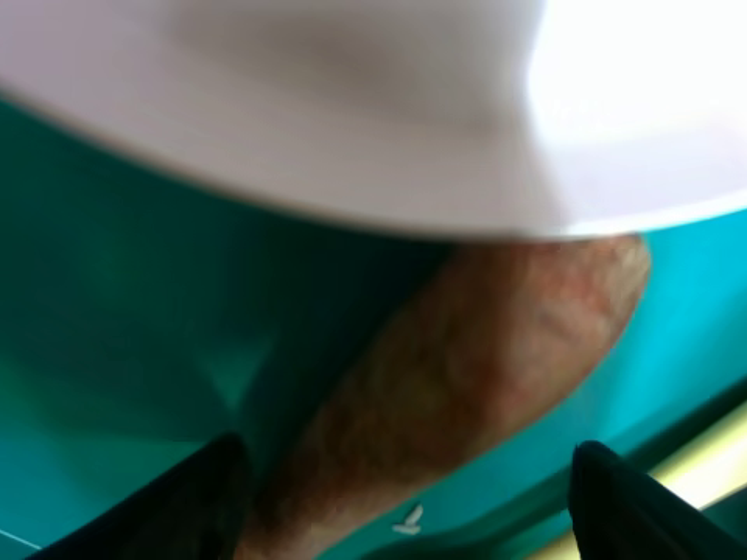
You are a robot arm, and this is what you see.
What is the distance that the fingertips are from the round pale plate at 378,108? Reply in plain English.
It's 6.3 cm.
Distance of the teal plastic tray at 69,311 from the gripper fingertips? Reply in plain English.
Estimated at 6.5 cm.
